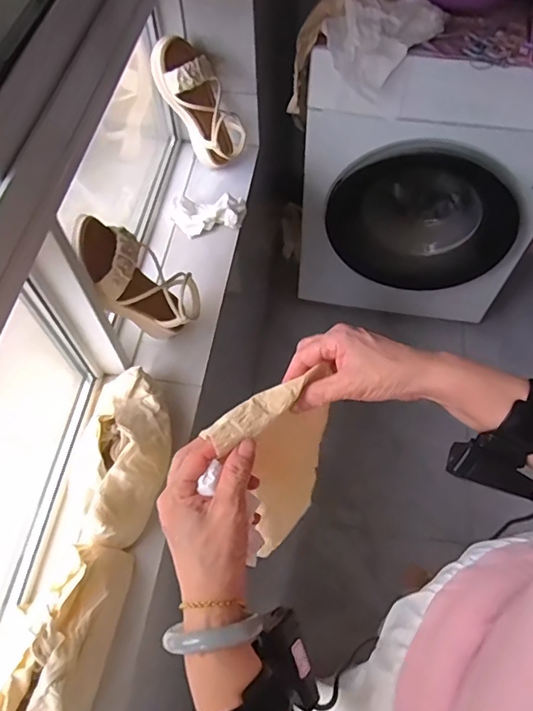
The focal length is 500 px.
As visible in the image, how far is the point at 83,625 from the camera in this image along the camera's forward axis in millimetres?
592

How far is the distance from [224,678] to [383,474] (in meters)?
1.089

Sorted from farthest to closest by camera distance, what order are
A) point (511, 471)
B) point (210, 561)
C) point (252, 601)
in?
point (252, 601), point (511, 471), point (210, 561)

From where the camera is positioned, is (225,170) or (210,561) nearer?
(210,561)

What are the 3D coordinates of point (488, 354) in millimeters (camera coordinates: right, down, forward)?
(740, -4, 1670)

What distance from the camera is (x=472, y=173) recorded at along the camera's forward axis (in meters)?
1.133

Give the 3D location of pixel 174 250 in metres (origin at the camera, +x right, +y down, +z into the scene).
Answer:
(-0.181, -0.207, 0.987)

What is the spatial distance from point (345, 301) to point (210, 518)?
1304 millimetres

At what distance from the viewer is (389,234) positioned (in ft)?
4.458

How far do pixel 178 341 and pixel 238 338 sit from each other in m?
0.971

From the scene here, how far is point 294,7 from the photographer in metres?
1.733

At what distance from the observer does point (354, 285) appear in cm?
152.4

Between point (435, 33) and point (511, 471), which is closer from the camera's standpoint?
point (511, 471)

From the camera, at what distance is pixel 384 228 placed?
1.349 meters

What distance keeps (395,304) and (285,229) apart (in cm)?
48.7

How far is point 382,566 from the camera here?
4.336 feet

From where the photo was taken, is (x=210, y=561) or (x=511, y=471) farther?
(x=511, y=471)

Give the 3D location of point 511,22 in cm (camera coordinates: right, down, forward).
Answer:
(49.1, -66.8, 100.5)

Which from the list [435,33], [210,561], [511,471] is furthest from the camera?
[435,33]

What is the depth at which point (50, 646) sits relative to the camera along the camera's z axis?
56.4 centimetres

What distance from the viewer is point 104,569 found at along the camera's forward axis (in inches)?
25.36

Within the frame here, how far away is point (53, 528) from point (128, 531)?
0.122m

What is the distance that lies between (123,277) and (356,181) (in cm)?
79.0
